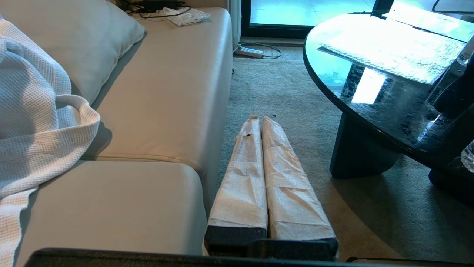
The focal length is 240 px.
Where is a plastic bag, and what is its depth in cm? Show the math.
Position in the image: (193, 16)
Edge pixels: (167, 16), (209, 16)
Size in the image = 209 − 167 = 42 px
Actual size ≈ 14.6 cm
Distance from the camera = focal length × actual size ÷ size in the image = 240 × 14.6 ÷ 42 = 83.4 cm
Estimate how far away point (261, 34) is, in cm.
183.1
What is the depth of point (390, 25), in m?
0.843
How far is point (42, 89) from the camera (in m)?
0.382
